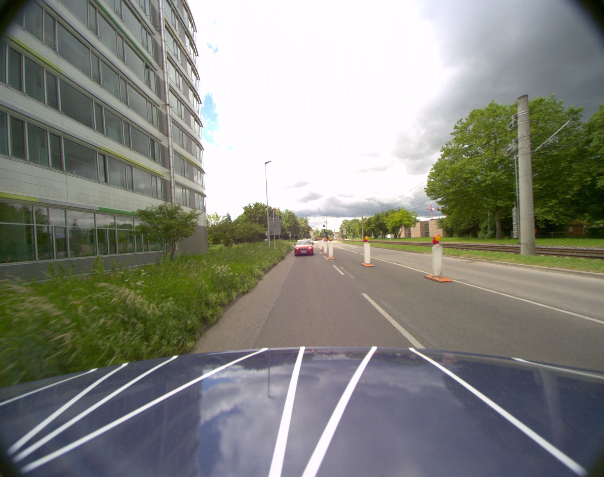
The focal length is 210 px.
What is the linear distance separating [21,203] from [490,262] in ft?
72.3

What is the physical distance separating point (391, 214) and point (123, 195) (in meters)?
51.3

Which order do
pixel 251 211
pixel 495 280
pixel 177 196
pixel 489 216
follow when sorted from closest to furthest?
pixel 495 280 → pixel 177 196 → pixel 489 216 → pixel 251 211

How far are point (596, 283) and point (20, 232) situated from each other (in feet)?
75.0

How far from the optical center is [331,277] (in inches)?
346

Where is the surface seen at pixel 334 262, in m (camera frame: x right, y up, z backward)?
(2.02, -1.38, -13.46)

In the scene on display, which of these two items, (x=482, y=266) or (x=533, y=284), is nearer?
(x=533, y=284)

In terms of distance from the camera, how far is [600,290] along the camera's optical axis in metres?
5.53

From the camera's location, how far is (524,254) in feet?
35.4

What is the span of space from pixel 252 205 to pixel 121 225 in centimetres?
4688

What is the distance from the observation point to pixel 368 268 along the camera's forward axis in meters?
10.5

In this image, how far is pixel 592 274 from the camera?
21.7 ft

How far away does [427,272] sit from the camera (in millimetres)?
9112

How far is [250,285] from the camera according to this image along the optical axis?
679 cm

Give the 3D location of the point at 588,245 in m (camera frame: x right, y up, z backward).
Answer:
(19.96, -0.33, -14.82)

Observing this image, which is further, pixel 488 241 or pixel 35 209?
pixel 488 241

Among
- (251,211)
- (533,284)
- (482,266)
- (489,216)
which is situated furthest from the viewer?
(251,211)

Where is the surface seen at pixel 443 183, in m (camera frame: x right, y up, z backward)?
(20.49, 8.38, -30.94)

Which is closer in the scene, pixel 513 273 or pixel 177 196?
pixel 513 273

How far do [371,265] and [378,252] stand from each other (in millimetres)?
9188

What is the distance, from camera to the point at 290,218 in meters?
73.3

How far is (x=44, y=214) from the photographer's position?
13.3 meters

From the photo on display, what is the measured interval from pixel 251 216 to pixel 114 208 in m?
46.6
